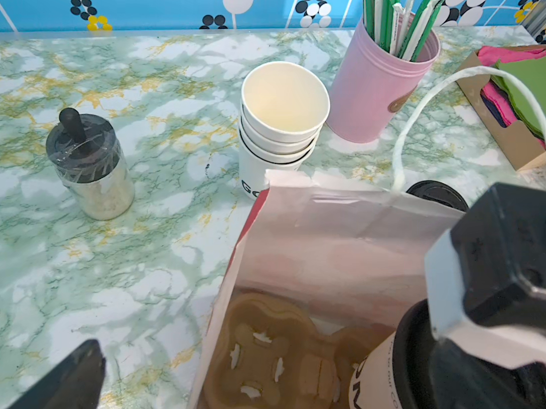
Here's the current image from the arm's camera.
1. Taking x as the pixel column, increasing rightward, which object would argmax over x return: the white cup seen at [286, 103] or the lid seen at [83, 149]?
the white cup
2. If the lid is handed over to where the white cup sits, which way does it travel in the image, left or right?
right
